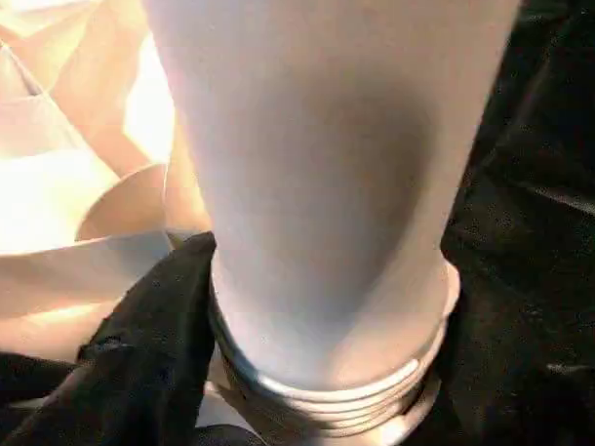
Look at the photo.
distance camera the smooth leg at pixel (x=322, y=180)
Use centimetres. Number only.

4.6

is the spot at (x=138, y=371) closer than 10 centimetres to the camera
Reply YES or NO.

YES.

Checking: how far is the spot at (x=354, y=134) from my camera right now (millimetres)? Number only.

42

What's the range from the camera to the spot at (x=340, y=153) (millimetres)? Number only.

43

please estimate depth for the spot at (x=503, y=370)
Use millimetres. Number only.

65

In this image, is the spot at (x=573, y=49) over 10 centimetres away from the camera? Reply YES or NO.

YES.

